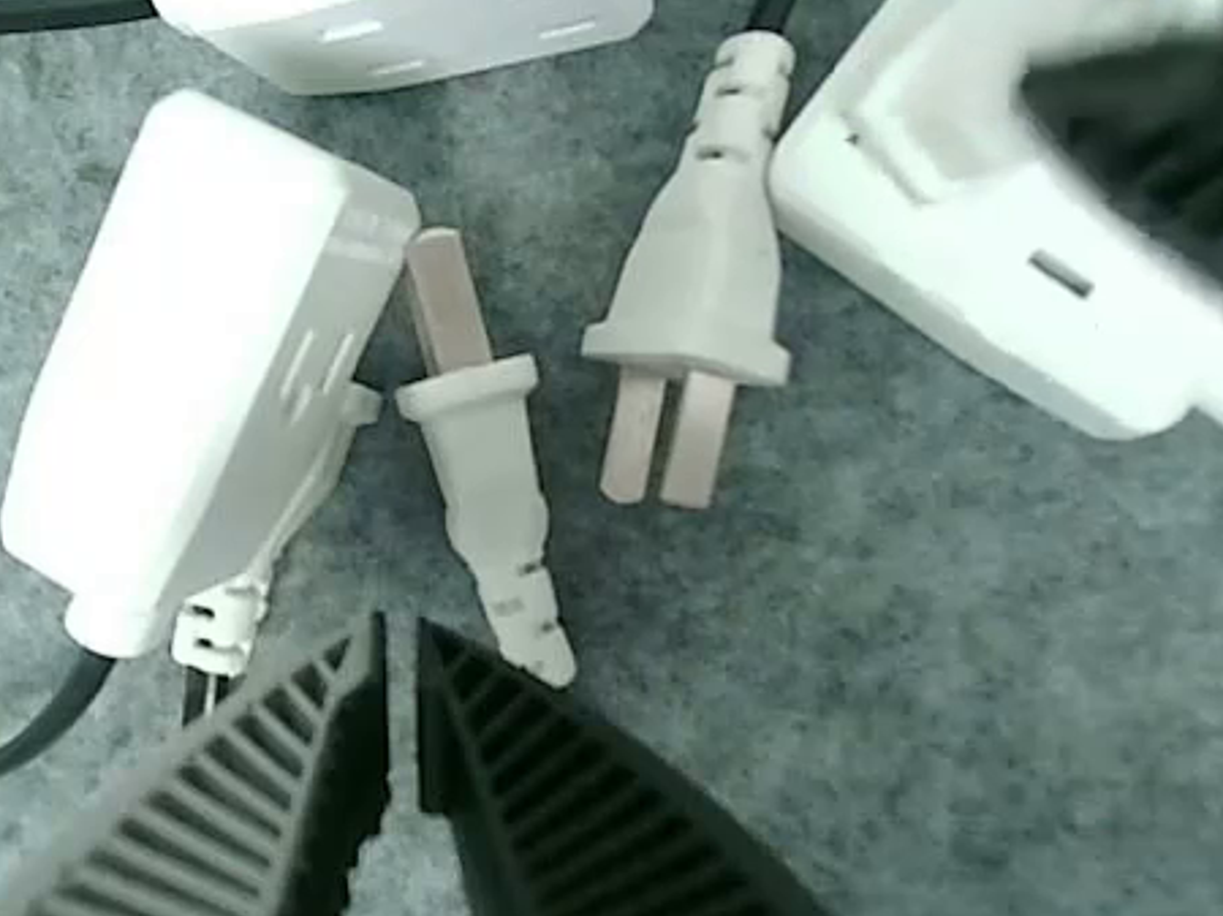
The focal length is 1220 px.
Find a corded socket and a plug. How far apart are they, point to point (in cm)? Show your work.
Corded socket: pixel (243, 267), depth: about 11.4 cm
Plug: pixel (697, 294), depth: about 13.1 cm
Gap across the image: about 4.5 cm
Depth gap = 13.1 - 11.4 = 1.7 cm
Distance = sqrt(gap across the image^2 + depth gap^2) = sqrt(4.5^2 + 1.7^2) = 4.8 cm
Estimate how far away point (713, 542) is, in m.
0.147
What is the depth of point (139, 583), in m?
0.122
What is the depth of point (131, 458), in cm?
11.8
